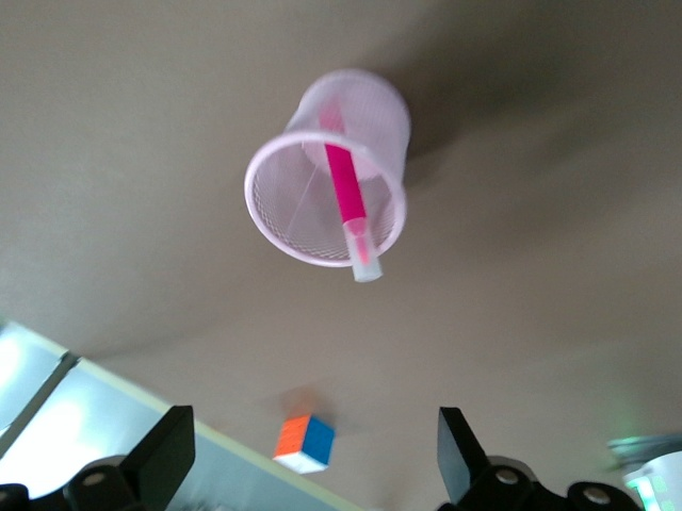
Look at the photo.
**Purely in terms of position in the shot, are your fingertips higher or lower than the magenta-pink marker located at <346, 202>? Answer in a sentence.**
The fingertips are lower in the shot.

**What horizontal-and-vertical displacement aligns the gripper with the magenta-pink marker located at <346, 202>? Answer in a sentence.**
For the TCP to aim directly at the magenta-pink marker located at <346, 202>, the required in-plane correction is 1.2 cm to the right and 8.9 cm up.

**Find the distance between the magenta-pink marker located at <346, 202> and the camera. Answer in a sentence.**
Relative to the camera, the magenta-pink marker located at <346, 202> sits at a depth of 24.3 cm.

